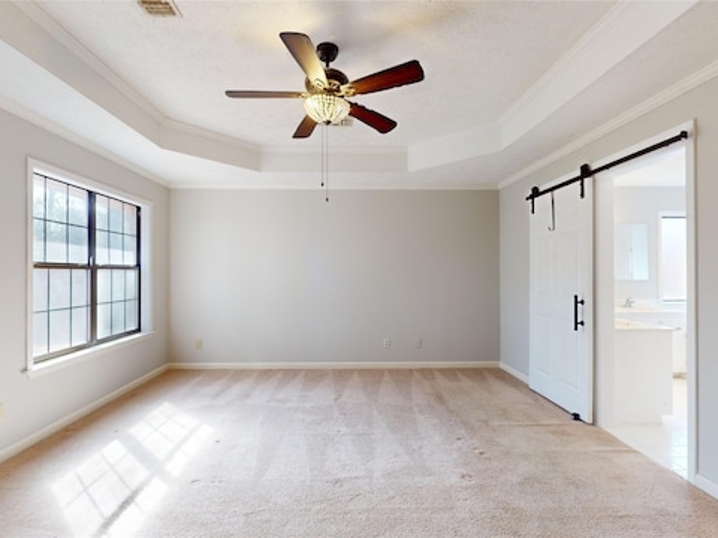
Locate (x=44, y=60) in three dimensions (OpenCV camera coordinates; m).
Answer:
(-1.80, -1.19, 2.07)

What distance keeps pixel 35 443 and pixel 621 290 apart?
652 cm

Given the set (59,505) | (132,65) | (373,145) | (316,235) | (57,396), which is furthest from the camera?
(316,235)

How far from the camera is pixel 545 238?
3977mm

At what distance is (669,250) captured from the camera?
5169 millimetres

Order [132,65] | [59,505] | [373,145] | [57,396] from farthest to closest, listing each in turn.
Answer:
[373,145], [57,396], [132,65], [59,505]

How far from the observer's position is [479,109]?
331 centimetres

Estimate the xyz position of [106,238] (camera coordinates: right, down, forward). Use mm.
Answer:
(-2662, -322, 3833)

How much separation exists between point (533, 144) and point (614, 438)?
259cm

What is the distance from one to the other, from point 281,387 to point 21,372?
228 cm

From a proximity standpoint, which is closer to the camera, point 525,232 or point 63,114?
point 63,114

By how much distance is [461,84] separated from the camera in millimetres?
2855

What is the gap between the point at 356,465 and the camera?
2.55 meters

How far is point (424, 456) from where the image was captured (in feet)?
8.82

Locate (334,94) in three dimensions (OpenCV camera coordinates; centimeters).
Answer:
(-15, -102, 217)

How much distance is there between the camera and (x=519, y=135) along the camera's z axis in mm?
3314

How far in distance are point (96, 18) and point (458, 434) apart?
3.72 meters

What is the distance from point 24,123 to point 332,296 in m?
3.47

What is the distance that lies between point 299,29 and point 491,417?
3392 mm

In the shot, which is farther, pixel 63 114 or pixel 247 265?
pixel 247 265

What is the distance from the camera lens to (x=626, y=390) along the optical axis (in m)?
3.30

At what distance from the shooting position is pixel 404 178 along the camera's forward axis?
4.62 meters

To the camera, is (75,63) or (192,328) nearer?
(75,63)
